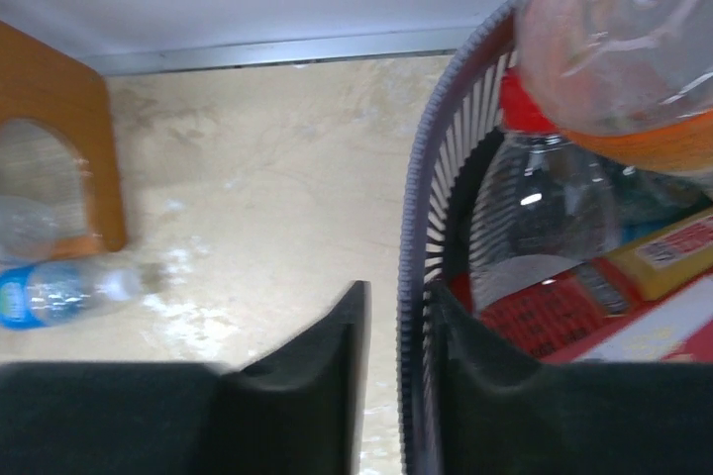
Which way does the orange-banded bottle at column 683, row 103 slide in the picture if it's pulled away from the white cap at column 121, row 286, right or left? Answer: right
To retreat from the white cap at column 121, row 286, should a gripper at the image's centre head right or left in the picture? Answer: right
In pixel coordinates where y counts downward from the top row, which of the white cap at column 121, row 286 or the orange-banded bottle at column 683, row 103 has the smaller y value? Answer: the orange-banded bottle
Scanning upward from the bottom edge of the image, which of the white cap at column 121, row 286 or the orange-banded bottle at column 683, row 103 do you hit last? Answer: the orange-banded bottle
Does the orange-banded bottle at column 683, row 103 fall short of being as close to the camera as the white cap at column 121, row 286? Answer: no
